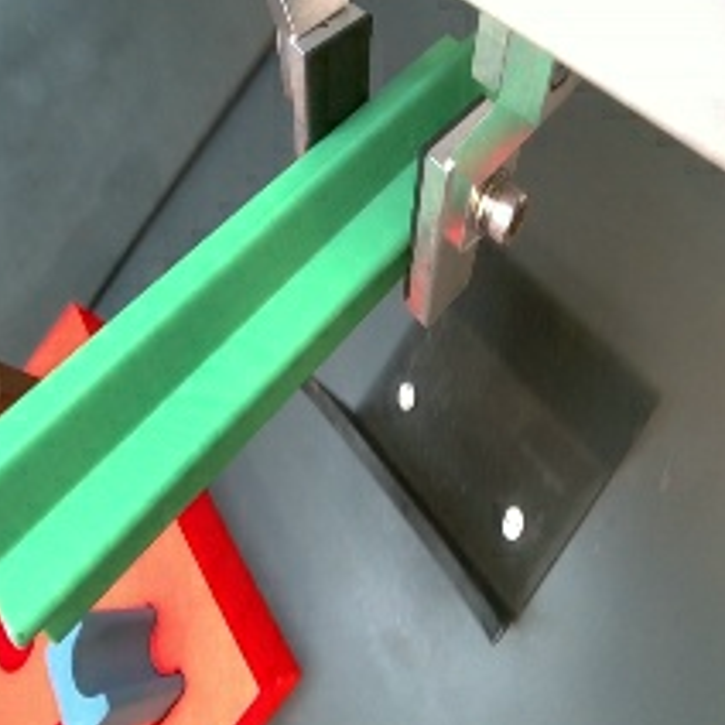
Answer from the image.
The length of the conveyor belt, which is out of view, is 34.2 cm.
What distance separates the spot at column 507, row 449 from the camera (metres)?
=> 0.283
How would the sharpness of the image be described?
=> Slightly soft and grainy.
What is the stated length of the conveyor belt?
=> The stated length of the conveyor belt is 34.2 cm.
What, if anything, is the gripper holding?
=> The gripper is holding a long green bar with a groove along its length.
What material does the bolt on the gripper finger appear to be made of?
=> The bolt appears to be made of shiny metal.
